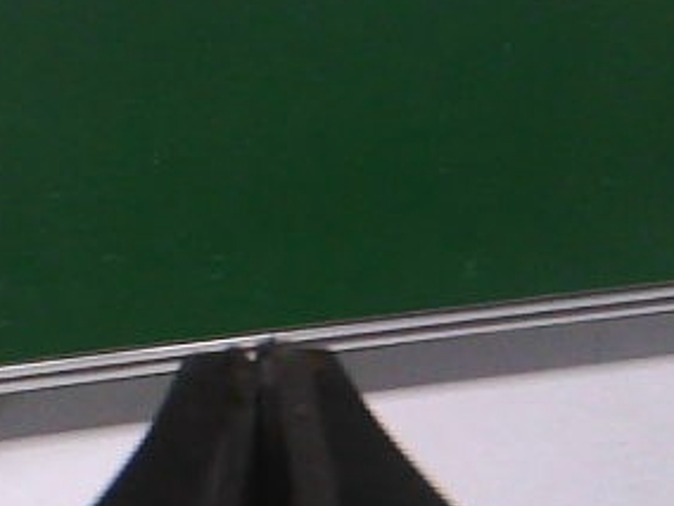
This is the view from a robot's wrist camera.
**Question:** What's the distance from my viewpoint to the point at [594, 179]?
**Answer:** 39.6 centimeters

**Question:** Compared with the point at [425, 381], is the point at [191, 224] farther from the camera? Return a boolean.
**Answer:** false

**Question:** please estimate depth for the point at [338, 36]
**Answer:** 41.0 centimeters

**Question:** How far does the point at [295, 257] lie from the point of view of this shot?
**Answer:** 37.0 centimeters

